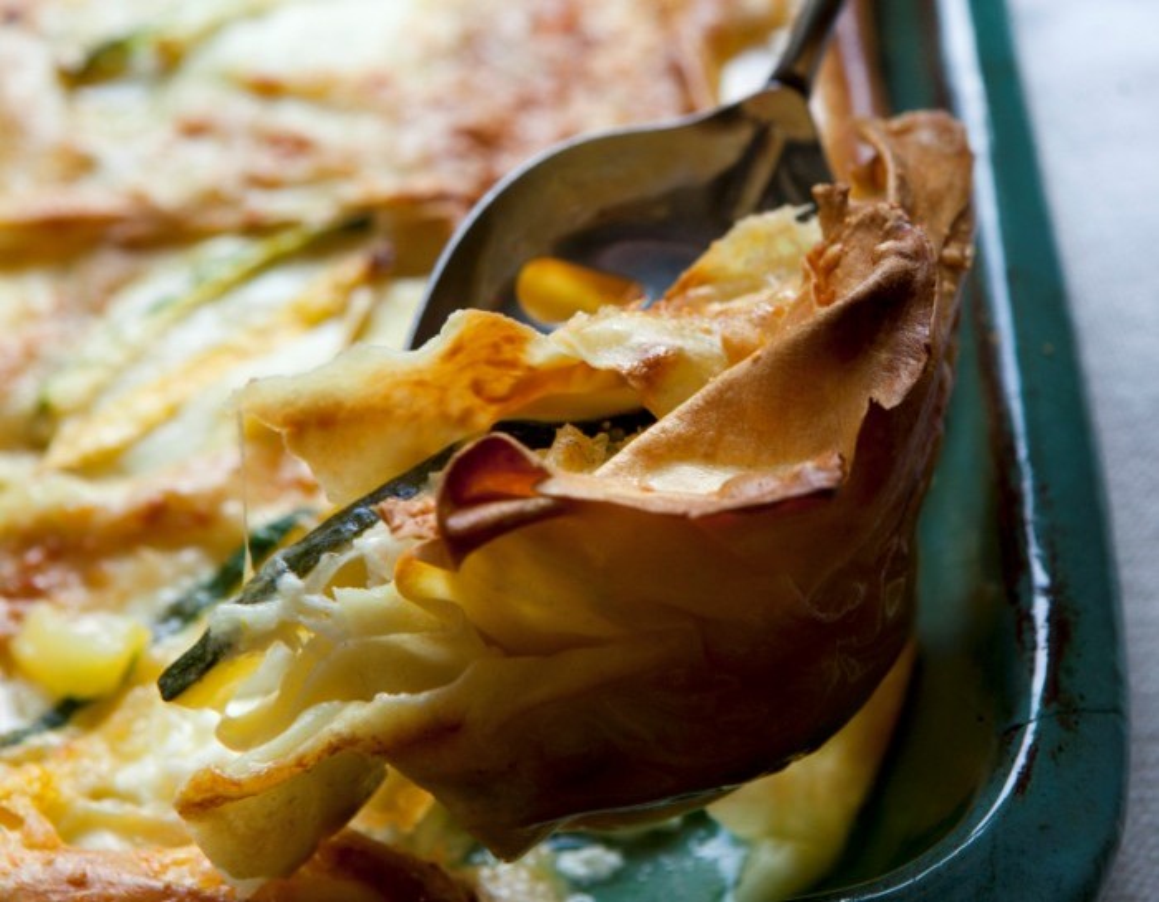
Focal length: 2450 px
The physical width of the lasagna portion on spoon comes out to 0.066 m.
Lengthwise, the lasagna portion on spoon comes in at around 0.116 m.
